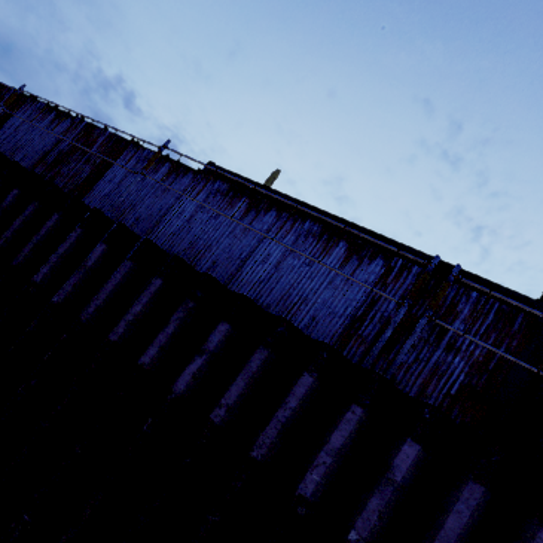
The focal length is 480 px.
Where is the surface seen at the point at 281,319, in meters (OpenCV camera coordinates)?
(0.09, 0.48, 4.81)

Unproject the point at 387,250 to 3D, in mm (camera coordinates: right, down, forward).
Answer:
(1754, -318, 7787)

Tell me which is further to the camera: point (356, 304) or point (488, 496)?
point (356, 304)

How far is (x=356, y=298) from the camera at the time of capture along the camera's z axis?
7462 mm

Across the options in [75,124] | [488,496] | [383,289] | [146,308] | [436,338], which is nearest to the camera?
[488,496]

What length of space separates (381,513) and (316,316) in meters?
3.74

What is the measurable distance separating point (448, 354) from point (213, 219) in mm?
4380

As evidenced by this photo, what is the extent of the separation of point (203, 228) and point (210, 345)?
163 inches

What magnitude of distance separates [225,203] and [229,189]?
295 mm

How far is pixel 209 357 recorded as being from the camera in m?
4.78

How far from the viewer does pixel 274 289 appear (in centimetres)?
776

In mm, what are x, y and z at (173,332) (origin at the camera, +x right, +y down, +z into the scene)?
(-1051, 653, 4973)

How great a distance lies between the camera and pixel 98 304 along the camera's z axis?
5.30 metres

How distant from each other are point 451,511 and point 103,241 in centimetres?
449

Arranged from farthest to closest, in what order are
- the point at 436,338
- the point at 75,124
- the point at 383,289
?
the point at 75,124, the point at 383,289, the point at 436,338

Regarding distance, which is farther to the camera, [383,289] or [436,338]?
[383,289]

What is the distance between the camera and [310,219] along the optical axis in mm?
8262

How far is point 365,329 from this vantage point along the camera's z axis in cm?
722

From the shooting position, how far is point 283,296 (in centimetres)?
770

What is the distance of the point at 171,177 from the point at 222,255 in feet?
7.30

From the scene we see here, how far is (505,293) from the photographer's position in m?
7.15

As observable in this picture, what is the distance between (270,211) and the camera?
8.50 metres
